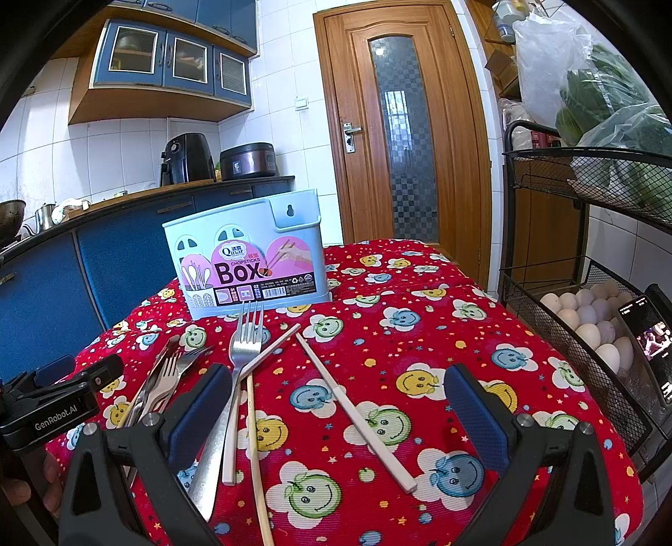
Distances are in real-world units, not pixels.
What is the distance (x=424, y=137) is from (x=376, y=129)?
0.264 meters

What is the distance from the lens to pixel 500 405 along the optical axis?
0.070 meters

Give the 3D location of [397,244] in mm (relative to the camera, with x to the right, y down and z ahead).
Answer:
(119, -92, 487)

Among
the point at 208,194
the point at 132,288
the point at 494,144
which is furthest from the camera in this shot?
the point at 494,144

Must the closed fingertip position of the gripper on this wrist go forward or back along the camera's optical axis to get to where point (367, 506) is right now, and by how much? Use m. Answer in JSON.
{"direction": "back", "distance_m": 0.038}

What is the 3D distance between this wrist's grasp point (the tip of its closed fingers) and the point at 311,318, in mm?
135

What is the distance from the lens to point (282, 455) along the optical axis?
12.5 cm

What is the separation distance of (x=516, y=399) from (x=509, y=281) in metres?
0.318

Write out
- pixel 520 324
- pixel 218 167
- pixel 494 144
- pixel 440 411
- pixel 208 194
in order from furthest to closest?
pixel 218 167, pixel 494 144, pixel 208 194, pixel 520 324, pixel 440 411

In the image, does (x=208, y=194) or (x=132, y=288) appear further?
(x=208, y=194)

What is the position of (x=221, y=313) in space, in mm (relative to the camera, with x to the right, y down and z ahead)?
(-141, 27, 295)

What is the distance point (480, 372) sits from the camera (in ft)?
0.504

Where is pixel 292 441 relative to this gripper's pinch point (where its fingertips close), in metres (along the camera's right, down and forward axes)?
(-0.028, 0.053, 0.006)

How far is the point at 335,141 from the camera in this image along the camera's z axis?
1.273 metres

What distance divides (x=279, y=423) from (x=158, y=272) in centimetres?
74.0

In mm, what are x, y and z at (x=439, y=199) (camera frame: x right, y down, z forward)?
(560, -505, 1265)

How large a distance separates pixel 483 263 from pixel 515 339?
4.420 feet

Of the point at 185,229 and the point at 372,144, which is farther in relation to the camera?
the point at 372,144

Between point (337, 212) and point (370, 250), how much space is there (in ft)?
3.492

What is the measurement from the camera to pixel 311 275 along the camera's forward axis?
11.27 inches

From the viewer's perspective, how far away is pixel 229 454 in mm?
123

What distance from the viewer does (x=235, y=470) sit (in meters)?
0.117

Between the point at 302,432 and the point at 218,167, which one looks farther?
the point at 218,167

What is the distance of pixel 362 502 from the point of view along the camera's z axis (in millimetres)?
94

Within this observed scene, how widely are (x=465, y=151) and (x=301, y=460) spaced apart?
4.820ft

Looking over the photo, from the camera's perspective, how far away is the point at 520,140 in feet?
2.491

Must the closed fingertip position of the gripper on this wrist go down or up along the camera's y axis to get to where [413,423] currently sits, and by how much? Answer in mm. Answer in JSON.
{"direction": "down", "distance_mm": 42}
